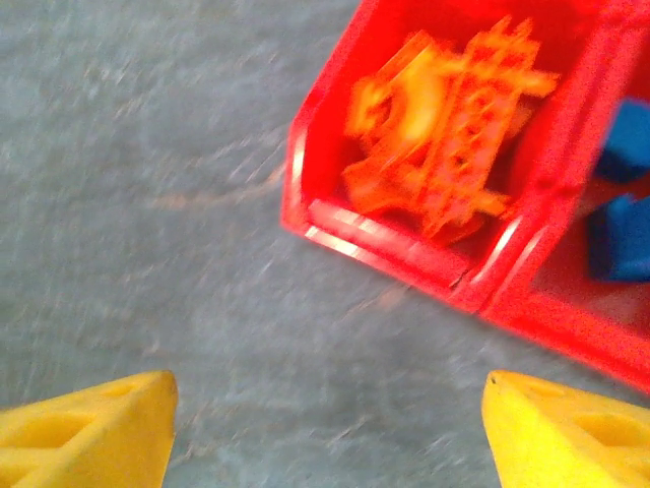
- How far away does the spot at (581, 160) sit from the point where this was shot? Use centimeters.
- roughly 16.8cm
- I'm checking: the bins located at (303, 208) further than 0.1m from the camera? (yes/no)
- yes
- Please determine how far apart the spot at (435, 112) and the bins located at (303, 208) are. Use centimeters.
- roughly 9.3cm
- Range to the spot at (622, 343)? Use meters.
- roughly 0.181m
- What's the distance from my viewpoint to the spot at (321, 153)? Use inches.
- roughly 8.5in
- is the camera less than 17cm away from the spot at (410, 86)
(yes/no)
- no
